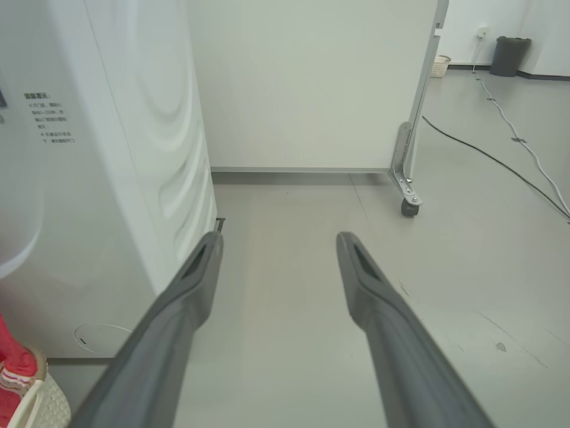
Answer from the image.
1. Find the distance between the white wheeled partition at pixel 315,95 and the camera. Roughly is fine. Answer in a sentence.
The scene depth at the white wheeled partition at pixel 315,95 is 830 millimetres.
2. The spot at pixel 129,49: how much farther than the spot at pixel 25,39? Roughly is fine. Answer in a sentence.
Measured from the camera, the spot at pixel 129,49 sits behind the spot at pixel 25,39 by 113 millimetres.
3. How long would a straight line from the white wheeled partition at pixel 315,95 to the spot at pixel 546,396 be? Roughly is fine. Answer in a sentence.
Measured point to point, the white wheeled partition at pixel 315,95 and the spot at pixel 546,396 are 803 millimetres apart.
